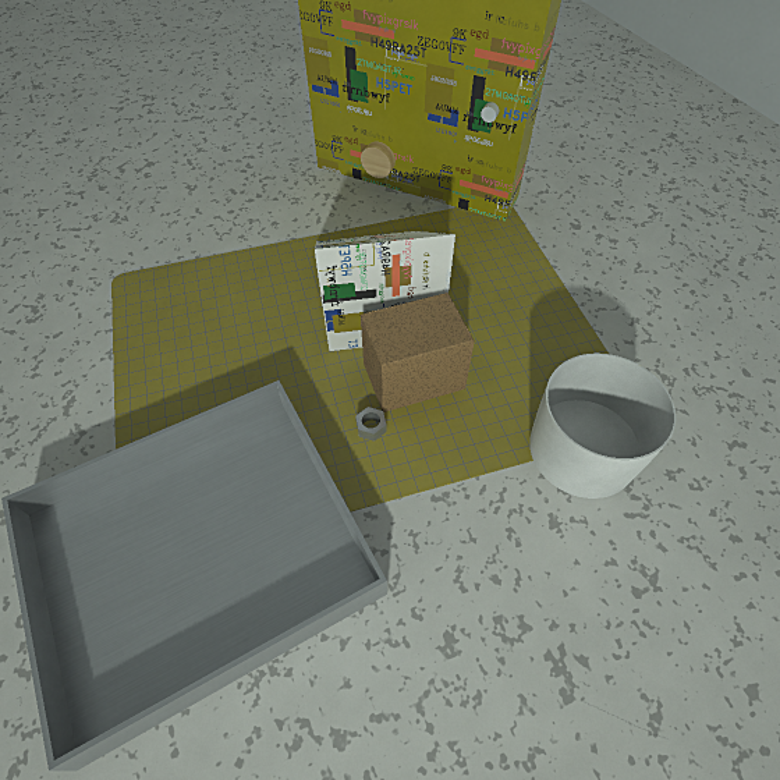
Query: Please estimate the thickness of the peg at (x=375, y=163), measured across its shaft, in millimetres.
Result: 31
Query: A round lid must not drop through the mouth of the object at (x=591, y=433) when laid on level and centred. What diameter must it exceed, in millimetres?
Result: 74
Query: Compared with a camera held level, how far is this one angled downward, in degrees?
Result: 56
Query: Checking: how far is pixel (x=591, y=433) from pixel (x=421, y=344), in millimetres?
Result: 132
